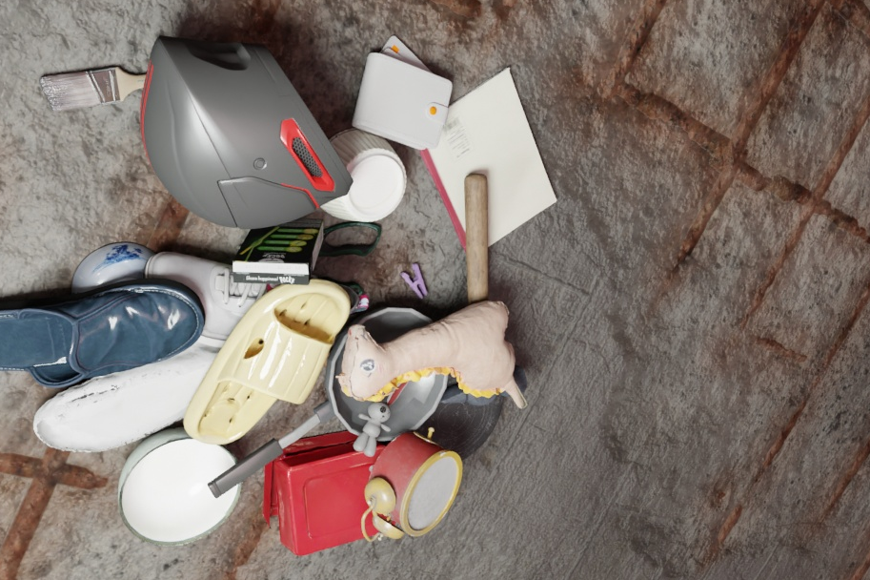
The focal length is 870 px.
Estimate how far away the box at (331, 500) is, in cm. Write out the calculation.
Opposite edges: (323, 434), (323, 550)
True span across the view ≈ 15.5 cm
Span in pixels = 550 - 434 = 116 px
Distance = focal length × true span / span in pixels = 870 × 15.5 / 116 = 116.2 cm
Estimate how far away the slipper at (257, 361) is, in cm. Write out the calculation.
Opposite edges: (321, 279), (221, 445)
True span across the view ≈ 21.5 cm
Span in pixels = √((321 - 221)² + (445 - 279)²) = 194 px
Distance = focal length × true span / span in pixels = 870 × 21.5 / 194 = 96.4 cm
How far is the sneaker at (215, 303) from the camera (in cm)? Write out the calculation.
Opposite edges: (148, 257), (234, 328)
True span across the view ≈ 12.7 cm
Span in pixels = √((234 - 148)² + (328 - 257)²) = 112 px
Distance = focal length × true span / span in pixels = 870 × 12.7 / 112 = 98.7 cm
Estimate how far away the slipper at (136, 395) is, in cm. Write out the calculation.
Opposite edges: (33, 425), (214, 358)
True span across the view ≈ 22.7 cm
Span in pixels = √((214 - 33)² + (425 - 358)²) = 193 px
Distance = focal length × true span / span in pixels = 870 × 22.7 / 193 = 102.3 cm
